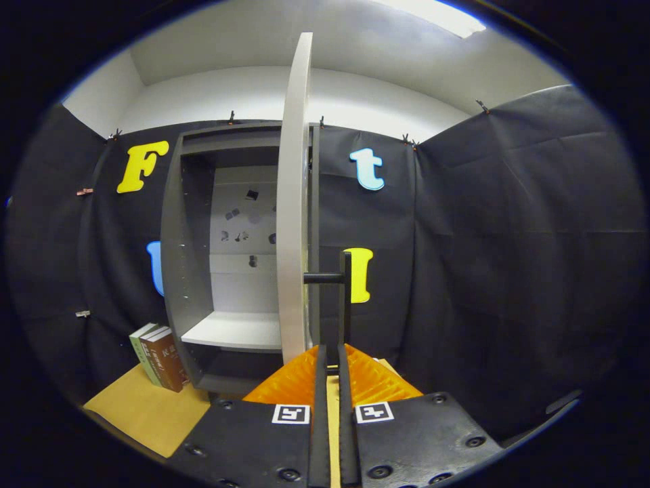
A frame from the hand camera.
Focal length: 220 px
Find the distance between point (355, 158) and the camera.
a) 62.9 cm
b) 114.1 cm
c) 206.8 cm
a
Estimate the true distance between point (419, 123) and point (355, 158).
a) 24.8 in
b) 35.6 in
a
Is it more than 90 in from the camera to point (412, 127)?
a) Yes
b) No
b
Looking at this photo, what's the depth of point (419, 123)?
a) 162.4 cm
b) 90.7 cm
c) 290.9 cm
b
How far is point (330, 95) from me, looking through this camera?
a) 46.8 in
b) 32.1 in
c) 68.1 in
b
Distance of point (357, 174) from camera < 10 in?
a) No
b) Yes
a
